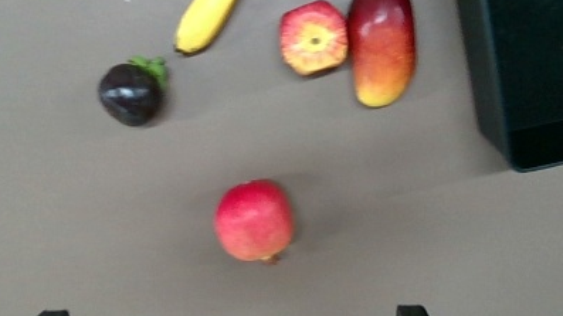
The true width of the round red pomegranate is 7.7 cm.
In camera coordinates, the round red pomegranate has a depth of 52.7 cm.
